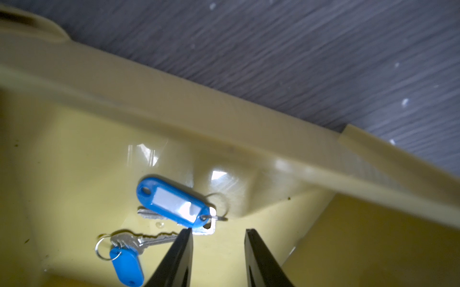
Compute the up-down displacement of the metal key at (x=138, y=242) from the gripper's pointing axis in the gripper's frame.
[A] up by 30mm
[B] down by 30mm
[B]
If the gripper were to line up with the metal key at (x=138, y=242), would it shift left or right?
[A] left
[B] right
[A]
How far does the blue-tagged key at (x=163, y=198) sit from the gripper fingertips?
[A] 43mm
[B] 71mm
[A]
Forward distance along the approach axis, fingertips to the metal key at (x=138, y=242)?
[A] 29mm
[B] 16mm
[B]
